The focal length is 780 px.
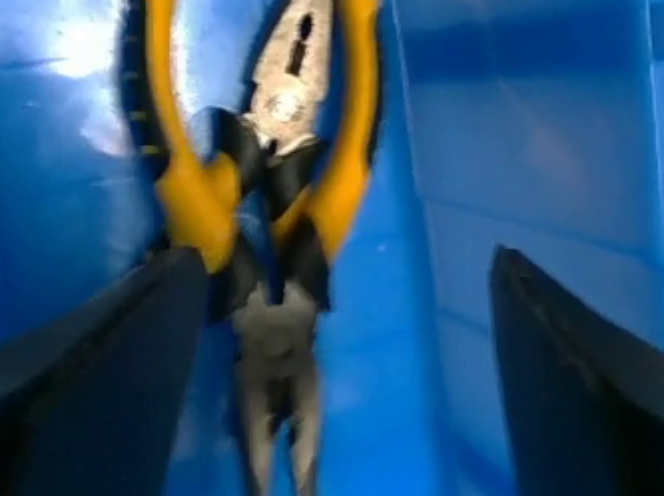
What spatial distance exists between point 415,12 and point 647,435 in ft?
0.597

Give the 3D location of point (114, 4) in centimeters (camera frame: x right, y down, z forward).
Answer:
(-5.9, -6.7, 21.2)

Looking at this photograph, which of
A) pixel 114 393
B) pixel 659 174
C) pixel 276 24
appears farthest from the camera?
pixel 276 24

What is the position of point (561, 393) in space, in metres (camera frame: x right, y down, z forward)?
(0.029, 0.018, 0.100)

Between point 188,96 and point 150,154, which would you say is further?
point 188,96

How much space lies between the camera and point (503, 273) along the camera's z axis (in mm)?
140

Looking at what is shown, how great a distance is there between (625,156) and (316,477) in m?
0.147

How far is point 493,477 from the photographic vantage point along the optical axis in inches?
9.92

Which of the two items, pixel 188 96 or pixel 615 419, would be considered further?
pixel 188 96

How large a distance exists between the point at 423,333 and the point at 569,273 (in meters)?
0.084

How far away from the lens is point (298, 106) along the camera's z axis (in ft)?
0.741

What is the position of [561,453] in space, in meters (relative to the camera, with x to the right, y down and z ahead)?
(0.029, 0.026, 0.101)

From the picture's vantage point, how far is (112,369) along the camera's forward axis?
0.106 meters

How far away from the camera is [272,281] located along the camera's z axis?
224 mm

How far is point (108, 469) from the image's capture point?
0.350 ft

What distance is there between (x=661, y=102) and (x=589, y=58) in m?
0.021

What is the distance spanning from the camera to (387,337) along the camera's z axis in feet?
0.860

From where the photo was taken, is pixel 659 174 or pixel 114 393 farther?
pixel 659 174

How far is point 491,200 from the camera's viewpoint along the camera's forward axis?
0.215 meters

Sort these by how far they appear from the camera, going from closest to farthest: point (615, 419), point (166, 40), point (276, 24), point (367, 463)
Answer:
point (615, 419) < point (166, 40) < point (276, 24) < point (367, 463)

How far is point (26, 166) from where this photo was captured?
8.40 inches

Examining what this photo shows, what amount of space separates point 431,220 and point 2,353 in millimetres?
172

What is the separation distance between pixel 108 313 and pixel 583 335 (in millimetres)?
64
